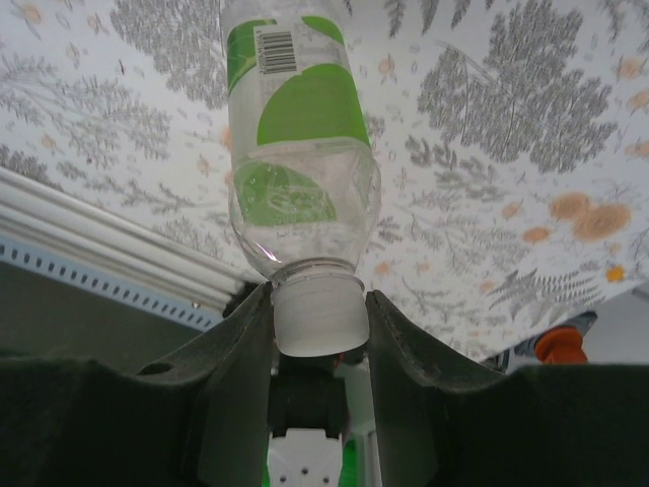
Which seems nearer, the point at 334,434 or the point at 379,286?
the point at 334,434

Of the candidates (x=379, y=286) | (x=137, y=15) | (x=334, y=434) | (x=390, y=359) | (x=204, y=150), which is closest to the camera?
(x=390, y=359)

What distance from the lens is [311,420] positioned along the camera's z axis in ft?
1.16

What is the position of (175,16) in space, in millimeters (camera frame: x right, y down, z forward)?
(-92, -138, 241)

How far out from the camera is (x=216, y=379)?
0.06 meters

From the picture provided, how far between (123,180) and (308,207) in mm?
265

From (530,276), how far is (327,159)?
36.1cm

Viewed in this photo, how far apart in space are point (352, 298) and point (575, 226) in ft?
1.07

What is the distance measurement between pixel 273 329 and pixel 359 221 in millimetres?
44

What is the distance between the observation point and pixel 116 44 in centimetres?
25.3

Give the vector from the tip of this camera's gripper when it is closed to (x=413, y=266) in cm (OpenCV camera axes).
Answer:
(9.0, 0.6, 25.6)

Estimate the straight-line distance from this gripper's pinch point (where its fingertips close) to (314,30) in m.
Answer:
0.11

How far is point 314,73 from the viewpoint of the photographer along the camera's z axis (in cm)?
14.8

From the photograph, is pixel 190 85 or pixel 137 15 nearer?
pixel 137 15

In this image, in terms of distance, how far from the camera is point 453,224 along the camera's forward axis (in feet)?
1.19

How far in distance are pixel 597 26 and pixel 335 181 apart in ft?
0.75

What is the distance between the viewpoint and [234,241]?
383 mm

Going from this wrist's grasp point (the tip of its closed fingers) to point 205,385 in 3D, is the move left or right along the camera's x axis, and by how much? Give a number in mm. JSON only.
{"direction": "left", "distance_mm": 16}

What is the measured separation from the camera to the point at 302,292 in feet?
0.41

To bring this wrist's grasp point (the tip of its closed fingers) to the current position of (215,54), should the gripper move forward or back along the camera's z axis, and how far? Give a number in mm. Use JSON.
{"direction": "forward", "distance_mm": 108}

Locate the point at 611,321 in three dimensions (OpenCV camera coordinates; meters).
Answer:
(0.360, 0.100, 0.498)

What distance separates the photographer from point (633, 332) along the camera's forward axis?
0.47 meters

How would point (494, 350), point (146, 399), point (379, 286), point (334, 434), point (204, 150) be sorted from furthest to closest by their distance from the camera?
point (494, 350), point (379, 286), point (334, 434), point (204, 150), point (146, 399)

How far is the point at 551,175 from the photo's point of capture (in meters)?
0.32

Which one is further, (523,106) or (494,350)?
(494,350)

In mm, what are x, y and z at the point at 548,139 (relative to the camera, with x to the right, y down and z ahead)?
(168, -78, 300)

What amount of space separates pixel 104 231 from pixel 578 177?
1.386 ft
